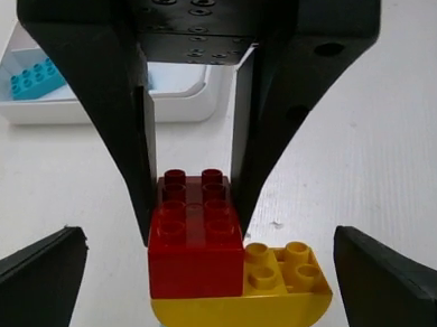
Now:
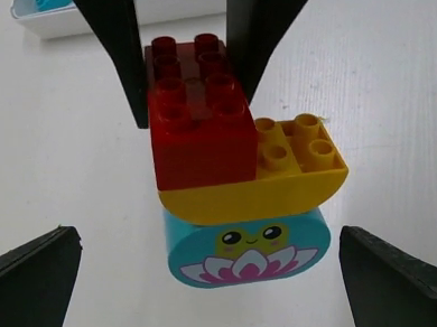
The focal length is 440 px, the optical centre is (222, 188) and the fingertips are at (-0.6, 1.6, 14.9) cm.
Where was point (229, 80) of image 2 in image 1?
[225, 205]
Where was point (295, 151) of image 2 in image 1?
[284, 274]
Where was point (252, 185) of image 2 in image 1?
[239, 300]
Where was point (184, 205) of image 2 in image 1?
[174, 315]
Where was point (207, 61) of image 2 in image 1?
[209, 189]
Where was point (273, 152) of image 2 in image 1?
[262, 272]
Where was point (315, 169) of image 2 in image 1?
[301, 290]
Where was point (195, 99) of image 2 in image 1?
[194, 220]
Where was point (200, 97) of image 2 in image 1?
[199, 219]
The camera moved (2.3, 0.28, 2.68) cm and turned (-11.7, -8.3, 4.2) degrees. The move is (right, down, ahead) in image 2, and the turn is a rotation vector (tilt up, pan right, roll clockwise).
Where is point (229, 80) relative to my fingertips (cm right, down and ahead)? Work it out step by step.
Match in image 1: (225, 205)
Lens distortion: small
Without the rotation = (225, 205) rotated by (11.7, 8.3, -4.2) degrees = (288, 111)
Shift in x = 288 − 229 = 59 px
Pixels from centre = 288 − 222 = 66 px
Depth = (focal length × move right − pixels from centre × move ahead) / shift = (440 × 2.3 − 66 × 2.68) / 59 = (1012 − 176.88) / 59 = 835.12 / 59 = 14.2 cm
Right of the camera = (x − centre x) × depth / focal length = (229 − 222) × 14.2 / 440 = 0.2 cm
Down from the camera = (y − centre y) × depth / focal length = (80 − 188) × 14.2 / 440 = -3.5 cm
From the fingertips = (right, down, depth) − fingertips = (0.2, -3.5, 14.2) − (-0.6, 1.6, 14.9) = (0.8, -5.1, -0.7) cm
Is that point where the fingertips would close? no
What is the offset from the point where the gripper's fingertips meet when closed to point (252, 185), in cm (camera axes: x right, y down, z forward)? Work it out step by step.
Match in image 1: (239, 300)
Lens distortion: small
Without the rotation = (239, 300) rotated by (11.7, 8.3, -4.2) degrees = (307, 205)
Shift in x = 307 − 252 = 55 px
Pixels from centre = 307 − 222 = 85 px
Depth = (focal length × move right − pixels from centre × move ahead) / shift = (440 × 2.3 − 85 × 2.68) / 55 = (1012 − 227.8) / 55 = 784.2 / 55 = 14.3 cm
Right of the camera = (x − centre x) × depth / focal length = (252 − 222) × 14.3 / 440 = 1.0 cm
Down from the camera = (y − centre y) × depth / focal length = (185 − 188) × 14.3 / 440 = -0.1 cm
From the fingertips = (right, down, depth) − fingertips = (1.0, -0.1, 14.3) − (-0.6, 1.6, 14.9) = (1.6, -1.7, -0.6) cm
Is that point where the fingertips would close? maybe
